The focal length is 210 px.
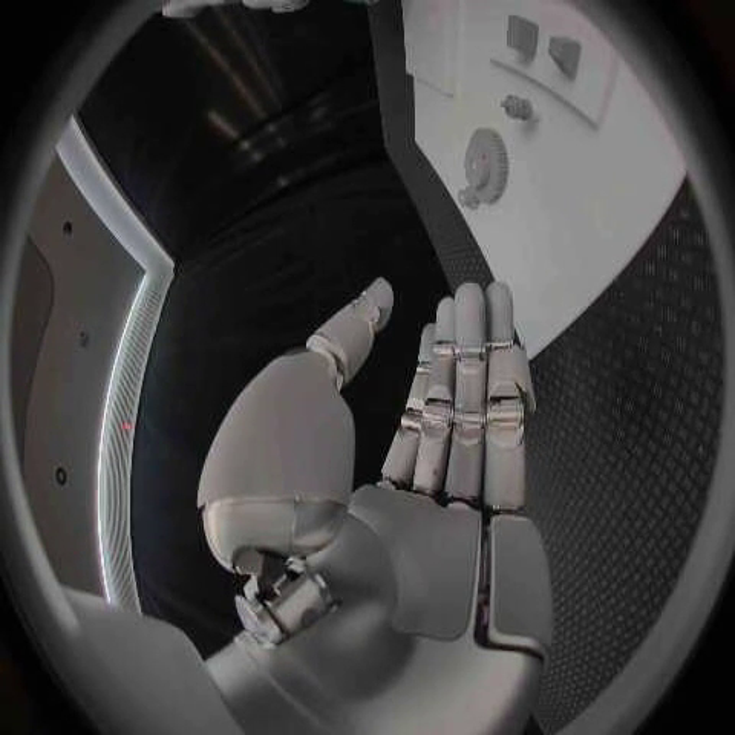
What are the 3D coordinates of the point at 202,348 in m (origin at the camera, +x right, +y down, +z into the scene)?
(-1.229, -0.111, 1.229)

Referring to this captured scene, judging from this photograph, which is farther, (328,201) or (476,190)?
(328,201)

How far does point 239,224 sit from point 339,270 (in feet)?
3.387

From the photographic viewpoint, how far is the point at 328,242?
4.555ft

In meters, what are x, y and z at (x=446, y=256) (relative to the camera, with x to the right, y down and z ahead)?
(0.134, -0.157, 0.332)

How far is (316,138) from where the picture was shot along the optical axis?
3.596 feet

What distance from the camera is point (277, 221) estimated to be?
4.667ft

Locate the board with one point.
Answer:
(599, 201)

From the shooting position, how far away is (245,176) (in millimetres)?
1143

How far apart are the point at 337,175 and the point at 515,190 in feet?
6.011

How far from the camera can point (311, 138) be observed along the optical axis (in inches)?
43.21

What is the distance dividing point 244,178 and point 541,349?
73.83 inches

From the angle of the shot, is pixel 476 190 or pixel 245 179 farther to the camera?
pixel 245 179

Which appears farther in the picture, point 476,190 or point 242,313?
point 242,313

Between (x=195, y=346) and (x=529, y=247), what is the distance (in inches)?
71.48

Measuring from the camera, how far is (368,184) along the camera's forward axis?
1.464 meters

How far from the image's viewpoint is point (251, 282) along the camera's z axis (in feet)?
4.398

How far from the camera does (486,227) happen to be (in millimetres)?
194
